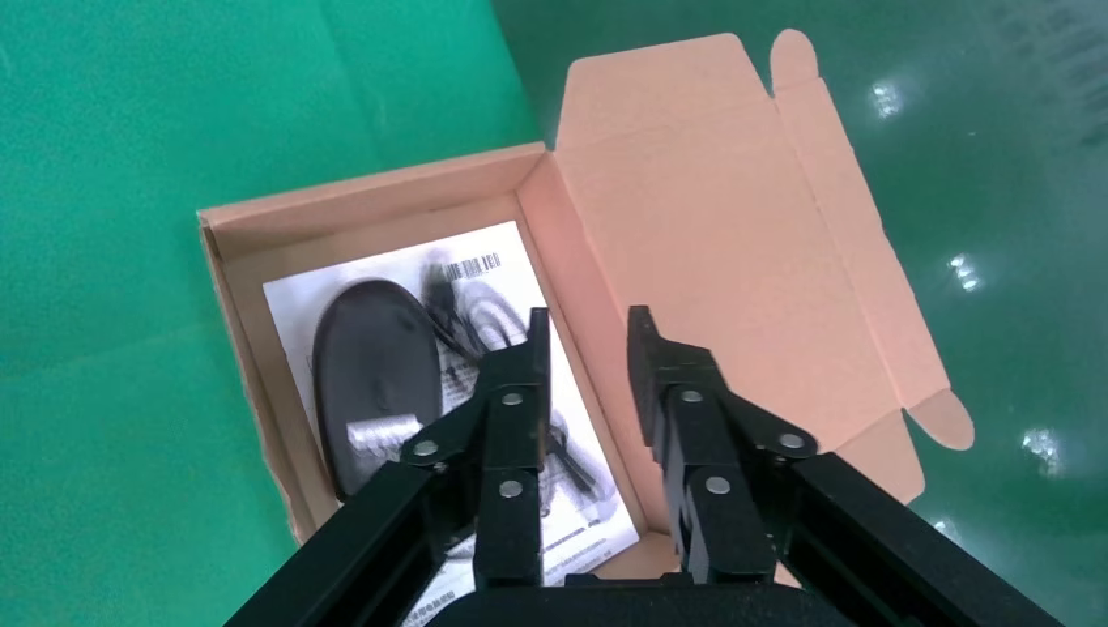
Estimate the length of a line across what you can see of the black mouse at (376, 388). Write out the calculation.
Actual size ≈ 6.2 cm
Edges: (316, 394), (440, 382)
Apparent size = √((440 - 316)² + (394 - 382)²) = 125 px
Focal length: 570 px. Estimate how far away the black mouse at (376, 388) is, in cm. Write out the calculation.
Depth = focal length · actual size / apparent size = 570 · 6.2 / 125 = 28.3 cm
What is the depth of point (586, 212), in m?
0.310
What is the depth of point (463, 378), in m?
0.316
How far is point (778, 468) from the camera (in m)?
0.095
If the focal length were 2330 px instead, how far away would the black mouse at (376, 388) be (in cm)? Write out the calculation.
Depth = focal length · actual size / apparent size = 2330 · 6.2 / 125 = 115.6 cm
